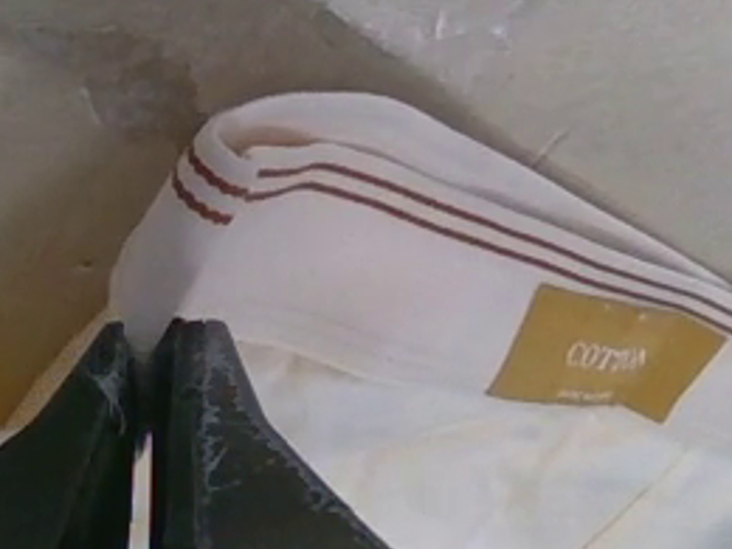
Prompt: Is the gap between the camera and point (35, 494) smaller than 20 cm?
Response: Yes

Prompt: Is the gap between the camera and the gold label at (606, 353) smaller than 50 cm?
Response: Yes

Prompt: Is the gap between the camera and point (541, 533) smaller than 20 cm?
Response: No

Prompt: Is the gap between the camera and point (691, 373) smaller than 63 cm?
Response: Yes

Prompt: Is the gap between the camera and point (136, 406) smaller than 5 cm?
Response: No

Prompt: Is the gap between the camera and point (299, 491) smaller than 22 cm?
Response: Yes

